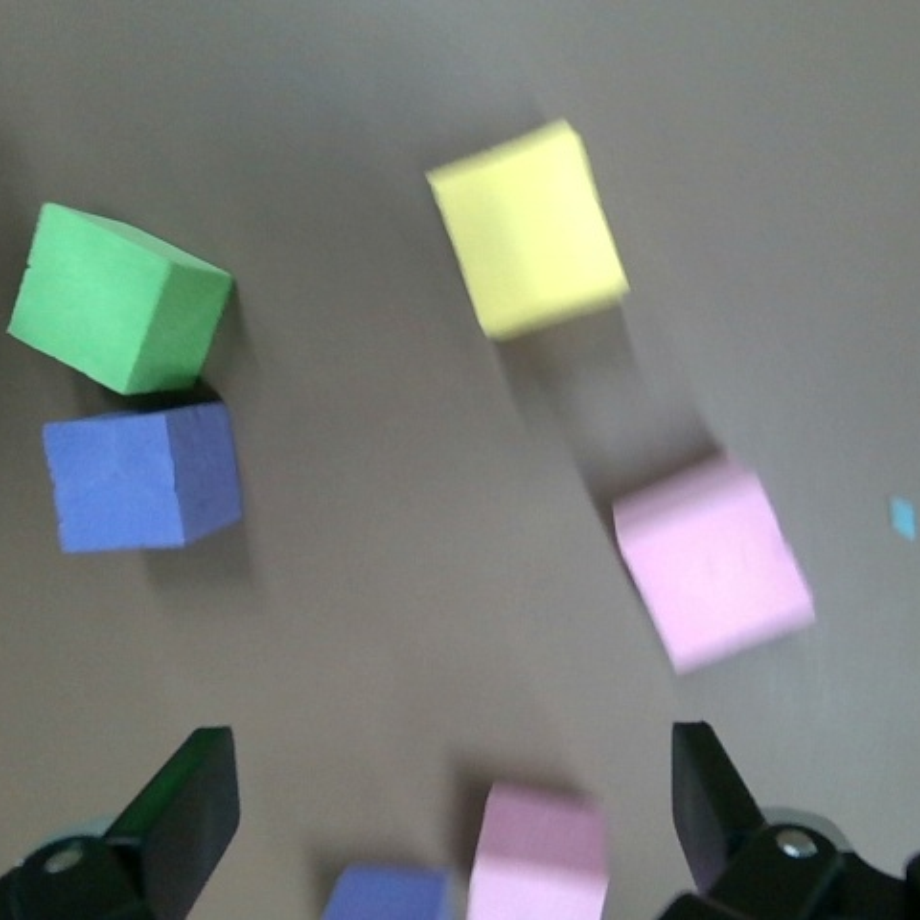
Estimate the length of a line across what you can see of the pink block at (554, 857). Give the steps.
Actual span ≈ 6.2 cm
Opposite edges: (477, 850), (606, 863)
Span in the image = √((606 - 477)² + (863 - 850)²) = 130 px
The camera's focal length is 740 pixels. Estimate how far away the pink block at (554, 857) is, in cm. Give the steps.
Depth = focal length × actual span / span in the image = 740 × 6.2 / 130 = 35.3 cm
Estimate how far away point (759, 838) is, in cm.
10.6
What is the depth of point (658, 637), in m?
0.37
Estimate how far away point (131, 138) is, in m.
0.35
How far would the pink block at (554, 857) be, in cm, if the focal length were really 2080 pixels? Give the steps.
Depth = focal length × actual span / span in the image = 2080 × 6.2 / 130 = 99.2 cm
